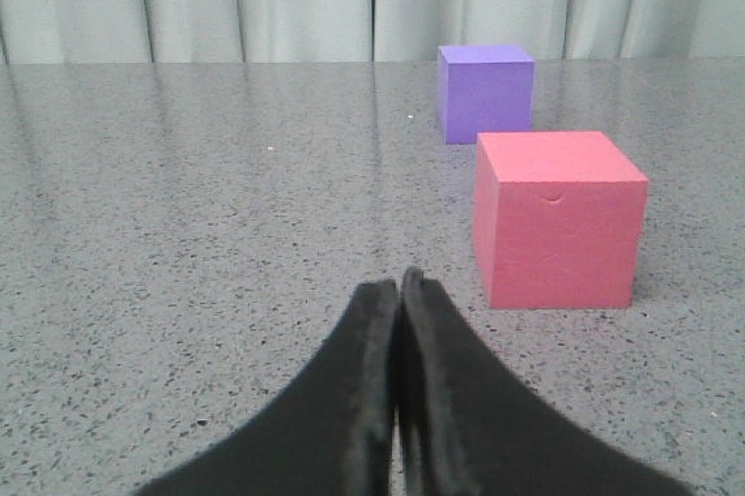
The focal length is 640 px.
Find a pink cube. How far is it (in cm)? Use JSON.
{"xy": [560, 196], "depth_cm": 25.2}
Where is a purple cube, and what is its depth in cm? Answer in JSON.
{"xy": [484, 80], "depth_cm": 44.7}
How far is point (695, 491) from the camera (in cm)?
19.5
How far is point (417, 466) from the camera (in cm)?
8.8
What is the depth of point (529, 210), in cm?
25.5
